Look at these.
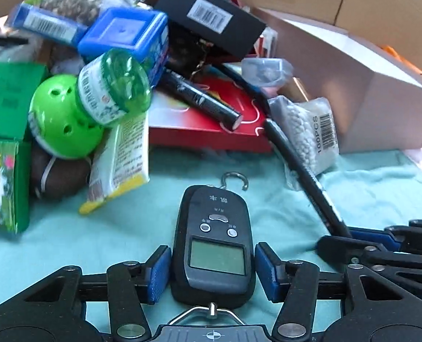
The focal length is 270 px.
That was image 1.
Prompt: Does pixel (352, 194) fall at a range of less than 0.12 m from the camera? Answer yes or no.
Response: no

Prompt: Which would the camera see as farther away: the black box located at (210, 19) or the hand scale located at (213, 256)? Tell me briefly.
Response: Probably the black box.

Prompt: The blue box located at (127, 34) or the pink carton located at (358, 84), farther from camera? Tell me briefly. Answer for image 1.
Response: It's the pink carton.

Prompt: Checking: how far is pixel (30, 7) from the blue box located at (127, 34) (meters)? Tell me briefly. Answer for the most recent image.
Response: Best guess: 0.077 m.

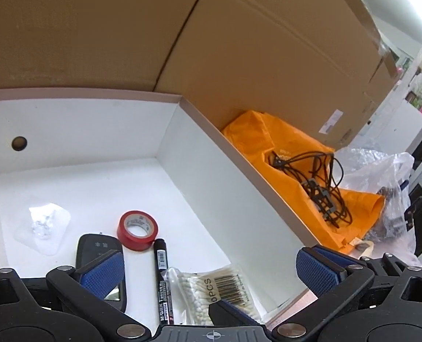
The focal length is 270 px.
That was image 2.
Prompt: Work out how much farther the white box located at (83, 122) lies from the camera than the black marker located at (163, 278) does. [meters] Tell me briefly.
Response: Looks like 0.046 m.

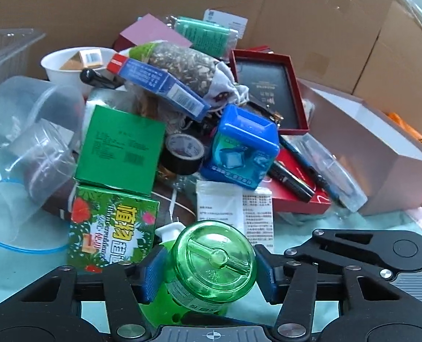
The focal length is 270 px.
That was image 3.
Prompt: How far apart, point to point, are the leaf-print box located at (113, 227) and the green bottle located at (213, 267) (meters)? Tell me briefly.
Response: Roughly 0.091 m.

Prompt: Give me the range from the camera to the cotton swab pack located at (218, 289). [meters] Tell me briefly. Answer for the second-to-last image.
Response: That's 0.265 m.

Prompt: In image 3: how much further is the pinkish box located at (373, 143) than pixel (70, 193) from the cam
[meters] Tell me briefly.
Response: Roughly 0.177 m farther from the camera.

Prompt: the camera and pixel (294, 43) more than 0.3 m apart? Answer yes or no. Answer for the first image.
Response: yes

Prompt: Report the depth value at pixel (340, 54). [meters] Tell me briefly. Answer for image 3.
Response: I'd say 0.539 m.

